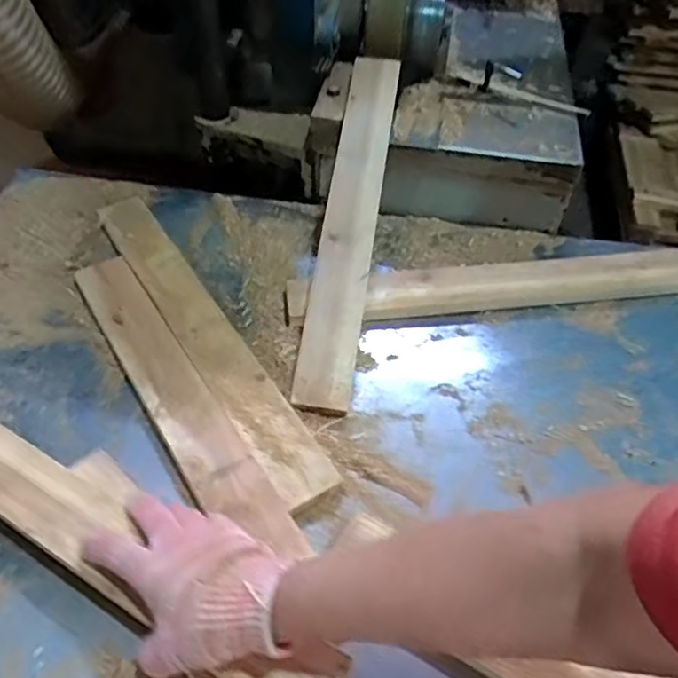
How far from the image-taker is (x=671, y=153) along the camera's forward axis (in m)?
2.038

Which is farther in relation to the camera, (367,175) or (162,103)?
(162,103)

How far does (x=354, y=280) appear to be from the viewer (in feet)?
2.379

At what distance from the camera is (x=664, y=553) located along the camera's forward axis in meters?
0.278

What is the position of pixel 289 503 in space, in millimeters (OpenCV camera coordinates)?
(-44, 146, 558)

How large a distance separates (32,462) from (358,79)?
0.612 metres

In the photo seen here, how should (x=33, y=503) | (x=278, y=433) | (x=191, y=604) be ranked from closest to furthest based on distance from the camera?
(x=191, y=604)
(x=33, y=503)
(x=278, y=433)

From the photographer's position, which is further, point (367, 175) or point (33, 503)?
point (367, 175)

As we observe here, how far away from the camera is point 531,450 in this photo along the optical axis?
2.085ft

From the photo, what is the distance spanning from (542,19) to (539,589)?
1.094 m

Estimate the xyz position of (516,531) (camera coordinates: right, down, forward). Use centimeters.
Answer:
(9.6, 10.4, 34.2)

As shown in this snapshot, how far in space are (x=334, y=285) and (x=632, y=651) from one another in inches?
18.66

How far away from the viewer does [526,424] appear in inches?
25.88

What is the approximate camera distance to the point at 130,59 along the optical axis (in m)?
1.208

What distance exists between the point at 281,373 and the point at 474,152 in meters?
0.393

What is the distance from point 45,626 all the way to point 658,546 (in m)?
0.449

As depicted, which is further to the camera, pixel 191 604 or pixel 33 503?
pixel 33 503

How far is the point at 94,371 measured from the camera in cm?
67.2

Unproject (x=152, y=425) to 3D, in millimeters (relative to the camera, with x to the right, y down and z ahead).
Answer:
(-185, 86, 626)

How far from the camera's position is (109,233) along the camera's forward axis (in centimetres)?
83.3

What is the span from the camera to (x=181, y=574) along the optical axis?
44.5 centimetres

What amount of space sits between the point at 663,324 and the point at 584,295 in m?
0.097

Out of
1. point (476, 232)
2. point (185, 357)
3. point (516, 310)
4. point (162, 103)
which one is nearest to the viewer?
point (185, 357)
